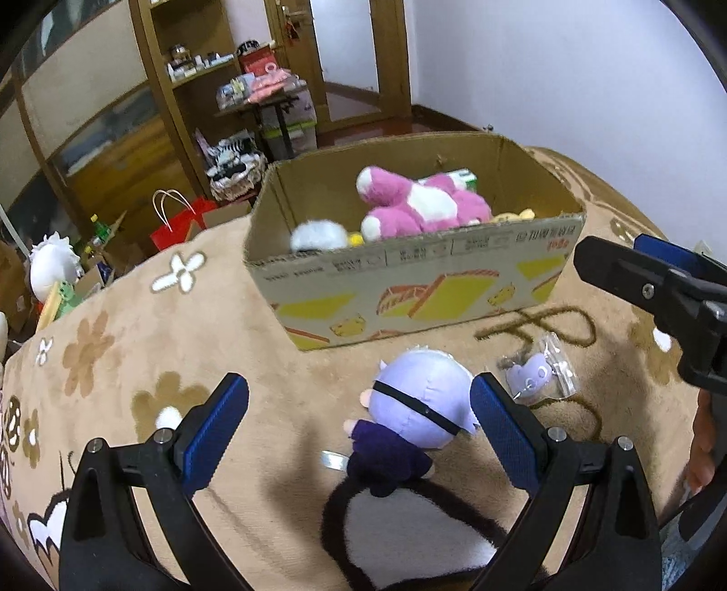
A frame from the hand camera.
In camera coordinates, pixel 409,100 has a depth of 1.720 metres.
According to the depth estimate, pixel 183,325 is 0.274 metres from the camera.
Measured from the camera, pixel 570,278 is 0.238 metres away.
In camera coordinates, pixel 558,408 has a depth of 0.171 metres.
